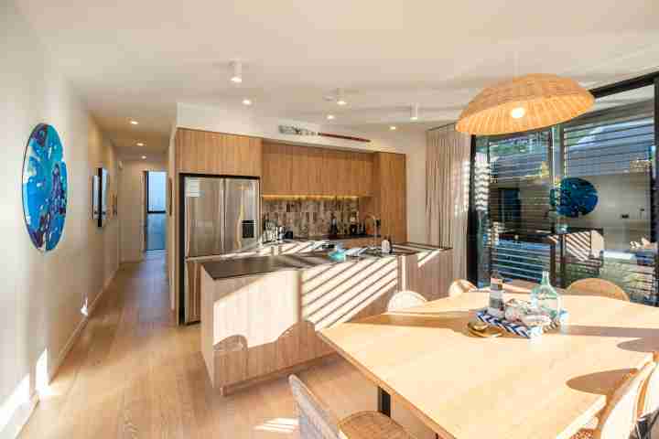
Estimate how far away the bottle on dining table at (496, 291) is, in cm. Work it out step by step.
Opposite edges: (496, 271), (496, 316)
True span ≈ 26.2 cm
Span in pixels = 316 - 271 = 45 px
Focal length ≈ 310 px
Distance from the camera = focal length * true span / span in pixels = 310 * 26.2 / 45 = 180.5 cm
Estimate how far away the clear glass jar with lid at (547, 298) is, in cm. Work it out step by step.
Opposite edges: (541, 273), (560, 316)
True span ≈ 27.3 cm
Span in pixels = sqrt((560 - 541)^2 + (316 - 273)^2) = 47 px
Distance from the camera = focal length * true span / span in pixels = 310 * 27.3 / 47 = 180.1 cm
